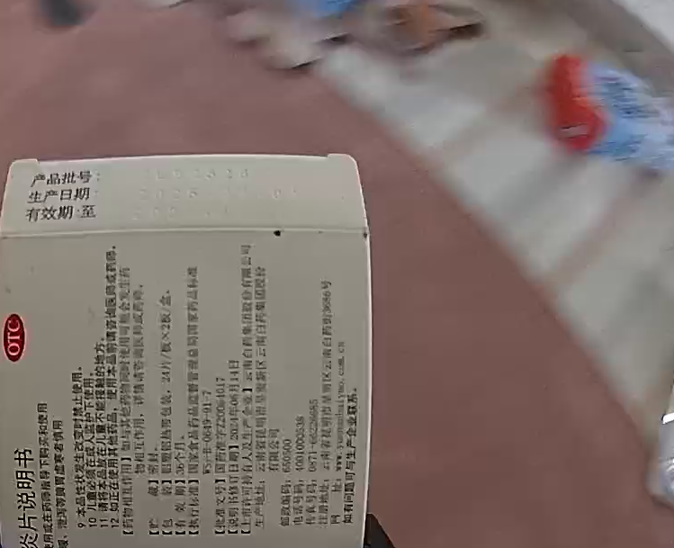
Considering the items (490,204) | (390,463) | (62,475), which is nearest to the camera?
(62,475)

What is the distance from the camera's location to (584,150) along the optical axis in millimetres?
319

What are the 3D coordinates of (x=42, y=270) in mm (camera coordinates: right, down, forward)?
(-53, -2, 92)

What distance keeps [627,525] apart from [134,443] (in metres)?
0.264

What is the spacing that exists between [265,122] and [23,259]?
8.55 inches

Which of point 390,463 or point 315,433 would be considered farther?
point 390,463

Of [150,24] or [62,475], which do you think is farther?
[150,24]

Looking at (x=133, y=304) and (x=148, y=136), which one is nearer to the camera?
(x=133, y=304)

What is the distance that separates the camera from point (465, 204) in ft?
0.950

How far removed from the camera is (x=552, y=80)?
1.093 ft

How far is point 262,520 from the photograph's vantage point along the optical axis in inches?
3.73

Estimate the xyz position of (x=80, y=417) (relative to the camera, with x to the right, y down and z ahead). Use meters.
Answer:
(-0.045, 0.025, 0.089)

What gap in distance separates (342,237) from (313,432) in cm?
3.7

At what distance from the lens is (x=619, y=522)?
24.2 cm

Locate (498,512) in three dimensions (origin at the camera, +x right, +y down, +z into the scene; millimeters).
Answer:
(81, 104, 234)

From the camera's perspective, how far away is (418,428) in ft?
0.798

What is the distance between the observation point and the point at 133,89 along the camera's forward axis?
0.294 m

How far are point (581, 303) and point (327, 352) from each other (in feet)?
0.712

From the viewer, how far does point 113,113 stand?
28.6cm

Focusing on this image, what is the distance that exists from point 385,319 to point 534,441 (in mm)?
94

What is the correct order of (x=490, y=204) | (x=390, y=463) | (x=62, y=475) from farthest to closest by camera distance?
1. (x=490, y=204)
2. (x=390, y=463)
3. (x=62, y=475)

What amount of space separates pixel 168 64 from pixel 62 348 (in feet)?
0.848

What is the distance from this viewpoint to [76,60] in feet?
0.984
